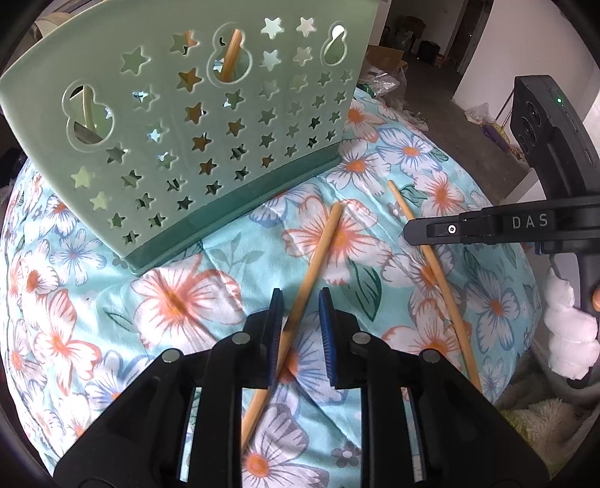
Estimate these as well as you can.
Q1. Distance from camera to pixel 320,64 minus distance to pixel 114,179: what is it in centimeters? Number only.
A1. 2.5

Q2. ok so the green holder at 210,149 and pixel 249,271, which one is further away from the camera in this shot
A2. pixel 249,271

Q3. What's the depth to pixel 116,143 in centimeters? Number only.
A3. 6.2

